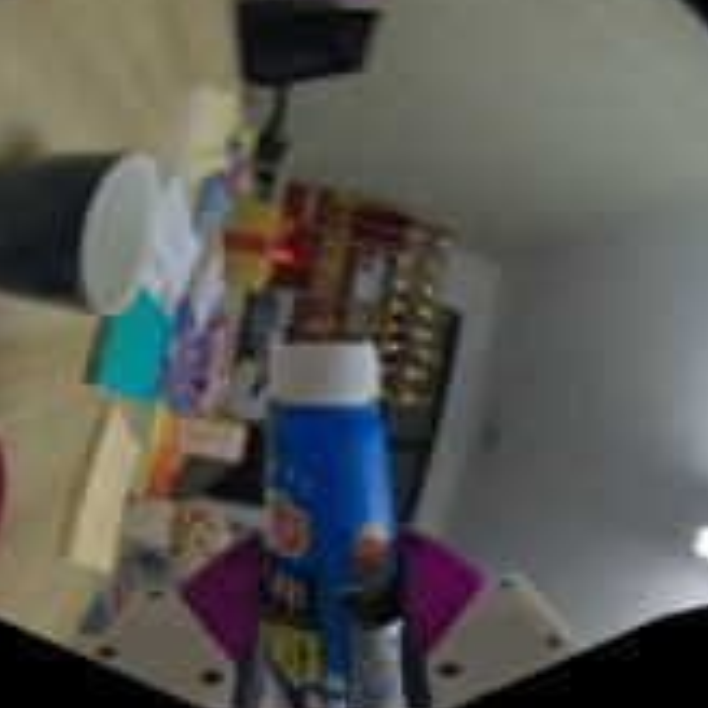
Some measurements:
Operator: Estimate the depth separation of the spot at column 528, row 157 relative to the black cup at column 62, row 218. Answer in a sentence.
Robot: The gap is 6.1 ft.
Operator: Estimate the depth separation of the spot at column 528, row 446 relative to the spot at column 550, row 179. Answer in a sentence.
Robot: The gap is 2.5 ft.
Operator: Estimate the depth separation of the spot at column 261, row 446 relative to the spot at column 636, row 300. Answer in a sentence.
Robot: The gap is 5.2 ft.
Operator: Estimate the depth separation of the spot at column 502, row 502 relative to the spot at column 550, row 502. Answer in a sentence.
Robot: The gap is 1.9 ft.
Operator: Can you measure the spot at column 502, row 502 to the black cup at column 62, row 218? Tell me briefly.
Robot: ~11.4 ft
